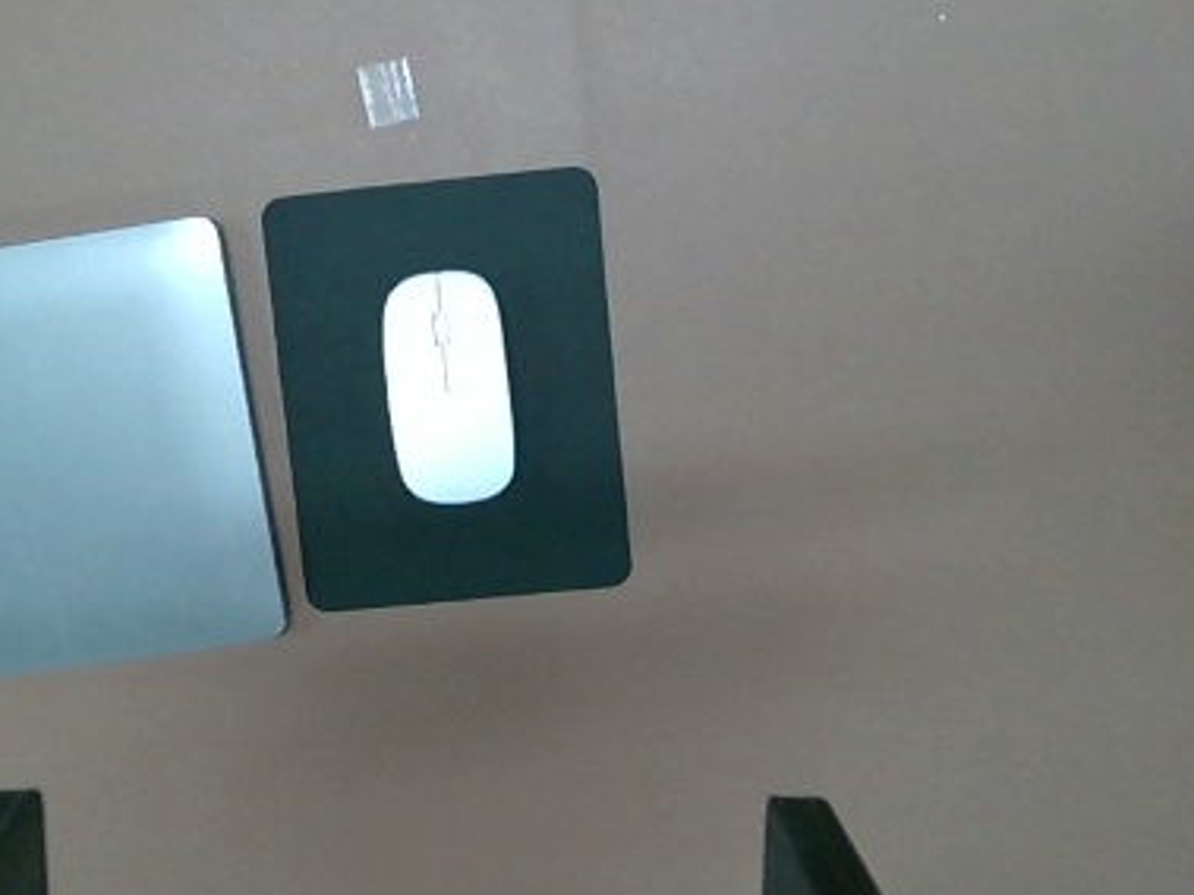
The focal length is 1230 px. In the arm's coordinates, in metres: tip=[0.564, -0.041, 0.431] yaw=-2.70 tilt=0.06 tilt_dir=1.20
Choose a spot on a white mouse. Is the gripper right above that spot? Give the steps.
White mouse: pixel (445, 326)
Where the gripper would land: (504, 376)
Offset right in the image ≈ -0.028 m
Offset up in the image ≈ 0.025 m
Image right, in the arm's axes = (cos(yaw), sin(yaw)) = (cos(-2.70), sin(-2.70)) = (-0.904, -0.427)
Image up, in the arm's axes = (-sin(yaw), cos(yaw)) = (0.427, -0.904)
Move = offset right × image right + offset up × image up = -0.028 × (-0.904, -0.427) + 0.025 × (0.427, -0.904) = (0.036, -0.011) m
New position = tip + move = (0.564, -0.041) + (0.036, -0.011) = (0.600, -0.052) m
Length of the move = √(0.036² + (-0.011)²) = 0.038 m
Lined up (within 0.02 m)? 0.038 ≥ 0.02, so no
